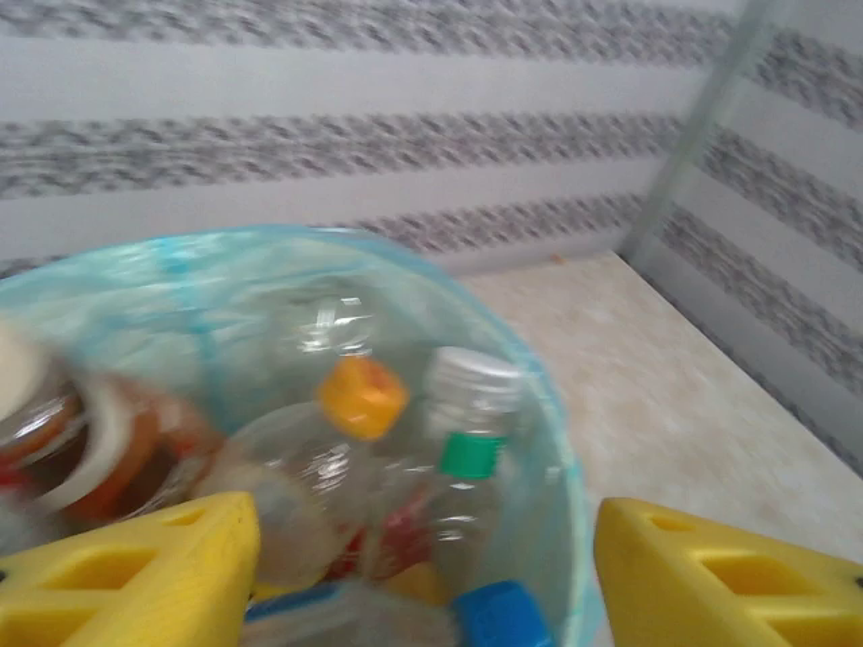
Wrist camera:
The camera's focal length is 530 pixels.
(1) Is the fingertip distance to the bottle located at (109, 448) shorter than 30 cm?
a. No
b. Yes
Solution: b
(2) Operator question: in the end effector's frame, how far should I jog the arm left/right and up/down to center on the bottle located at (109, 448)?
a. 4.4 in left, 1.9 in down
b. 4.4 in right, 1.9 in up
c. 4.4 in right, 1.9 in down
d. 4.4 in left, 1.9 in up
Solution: a
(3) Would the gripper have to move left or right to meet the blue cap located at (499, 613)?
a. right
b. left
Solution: a
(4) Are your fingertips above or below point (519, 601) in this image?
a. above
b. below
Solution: a
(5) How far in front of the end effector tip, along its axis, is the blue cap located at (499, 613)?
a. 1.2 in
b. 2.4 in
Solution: a
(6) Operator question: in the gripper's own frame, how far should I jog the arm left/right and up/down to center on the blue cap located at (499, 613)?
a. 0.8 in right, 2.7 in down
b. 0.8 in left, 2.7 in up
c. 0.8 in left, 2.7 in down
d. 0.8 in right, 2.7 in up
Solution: a
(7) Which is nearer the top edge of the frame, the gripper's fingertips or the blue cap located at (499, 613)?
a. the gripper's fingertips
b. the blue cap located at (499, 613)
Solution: a
